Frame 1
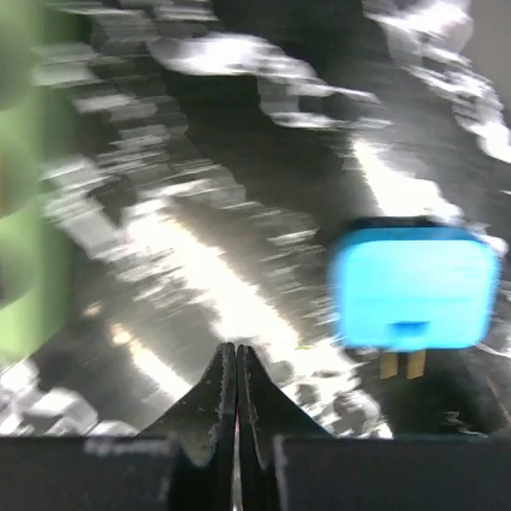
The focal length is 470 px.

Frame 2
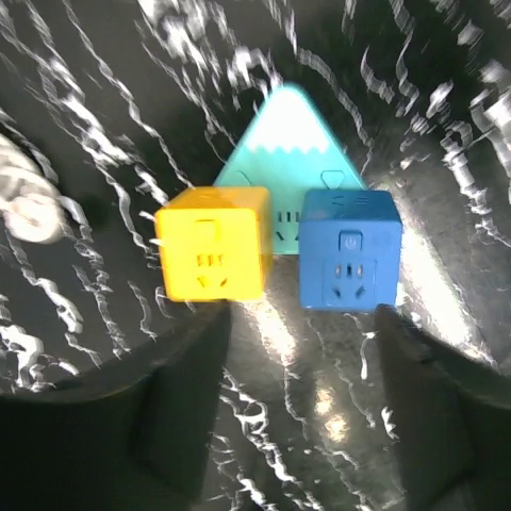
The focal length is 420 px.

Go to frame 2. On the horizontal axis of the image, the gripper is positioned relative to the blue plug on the left.
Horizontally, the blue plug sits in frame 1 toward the right.
